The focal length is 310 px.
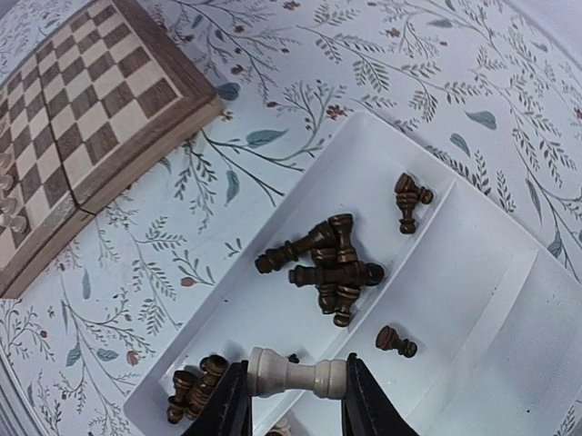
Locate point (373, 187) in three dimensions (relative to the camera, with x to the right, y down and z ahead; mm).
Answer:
(58, -20, 215)

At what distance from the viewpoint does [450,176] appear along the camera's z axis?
18.3 cm

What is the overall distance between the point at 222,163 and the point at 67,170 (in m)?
0.139

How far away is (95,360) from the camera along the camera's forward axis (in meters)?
0.202

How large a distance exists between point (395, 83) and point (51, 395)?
0.424 metres

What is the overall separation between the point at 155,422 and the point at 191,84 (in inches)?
10.05

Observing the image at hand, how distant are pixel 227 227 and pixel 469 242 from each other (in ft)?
0.579

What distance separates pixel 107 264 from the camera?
0.722 ft

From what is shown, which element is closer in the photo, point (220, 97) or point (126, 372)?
point (126, 372)

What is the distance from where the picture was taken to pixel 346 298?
188 mm

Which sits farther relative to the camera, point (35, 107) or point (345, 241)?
point (35, 107)

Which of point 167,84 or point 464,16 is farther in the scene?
point 464,16

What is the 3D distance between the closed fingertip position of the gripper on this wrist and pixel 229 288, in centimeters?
11.8

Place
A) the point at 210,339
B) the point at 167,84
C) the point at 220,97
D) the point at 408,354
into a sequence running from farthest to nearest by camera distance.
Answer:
the point at 220,97, the point at 167,84, the point at 210,339, the point at 408,354

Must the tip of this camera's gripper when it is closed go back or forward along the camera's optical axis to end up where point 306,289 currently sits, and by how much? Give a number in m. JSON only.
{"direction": "forward", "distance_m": 0.109}

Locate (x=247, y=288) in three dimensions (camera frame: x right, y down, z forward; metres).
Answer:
(-0.030, 0.049, 0.206)

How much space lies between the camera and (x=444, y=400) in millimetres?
156

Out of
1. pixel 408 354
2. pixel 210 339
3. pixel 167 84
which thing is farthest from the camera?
pixel 167 84

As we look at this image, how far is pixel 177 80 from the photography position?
225 millimetres

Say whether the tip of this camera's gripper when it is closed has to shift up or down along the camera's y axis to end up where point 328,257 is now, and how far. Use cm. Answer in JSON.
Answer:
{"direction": "up", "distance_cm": 2.6}

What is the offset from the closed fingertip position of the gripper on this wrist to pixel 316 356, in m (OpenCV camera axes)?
(0.015, 0.041, 0.098)

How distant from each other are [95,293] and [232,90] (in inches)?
8.15

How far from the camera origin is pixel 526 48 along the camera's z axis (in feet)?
0.788

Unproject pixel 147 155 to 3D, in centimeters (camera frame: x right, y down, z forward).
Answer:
(-11.3, -4.7, 22.1)

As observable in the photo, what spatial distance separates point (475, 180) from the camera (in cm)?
21.2

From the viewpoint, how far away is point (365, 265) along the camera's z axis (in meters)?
0.191

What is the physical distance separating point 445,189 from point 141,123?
0.753 feet
